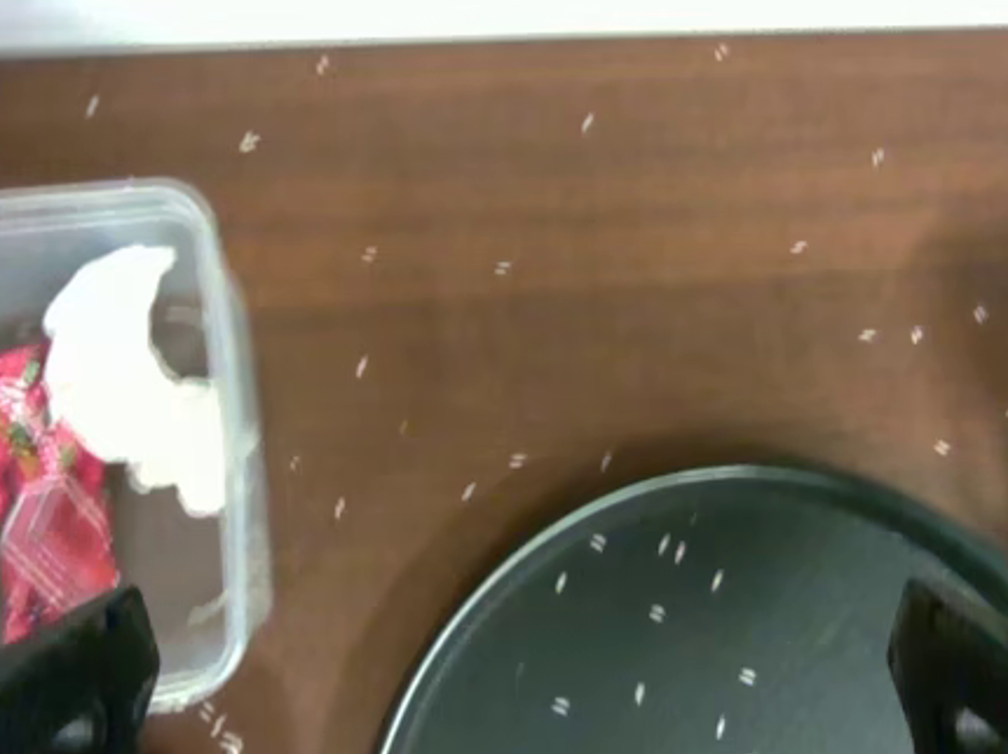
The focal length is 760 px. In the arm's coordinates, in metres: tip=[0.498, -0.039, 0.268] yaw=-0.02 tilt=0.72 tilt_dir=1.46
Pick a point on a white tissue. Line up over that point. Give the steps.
White tissue: pixel (139, 413)
Where the gripper would land: (477, 574)
Offset right in the image ≈ -0.152 m
Offset up in the image ≈ 0.067 m
Image right, in the arm's axes = (cos(yaw), sin(yaw)) = (cos(-0.02), sin(-0.02)) = (1.000, -0.020)
Image up, in the arm's axes = (-sin(yaw), cos(yaw)) = (0.020, 1.000)
Move = offset right × image right + offset up × image up = -0.152 × (1.000, -0.020) + 0.067 × (0.020, 1.000) = (-0.151, 0.070) m
New position = tip + move = (0.498, -0.039) + (-0.151, 0.070) = (0.347, 0.031) m
Distance to move = √((-0.151)² + 0.070²) = 0.166 m
Already lined up (within 0.02 m)? 0.166 ≥ 0.02, so no
